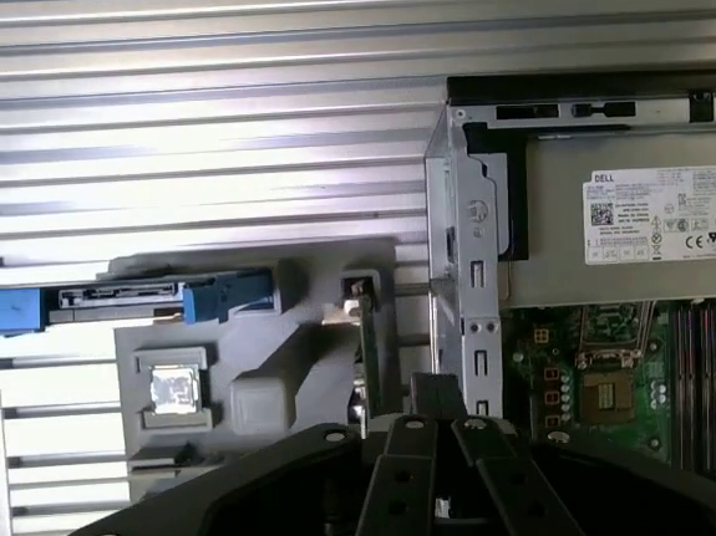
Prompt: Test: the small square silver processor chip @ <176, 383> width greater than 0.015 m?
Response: Yes.

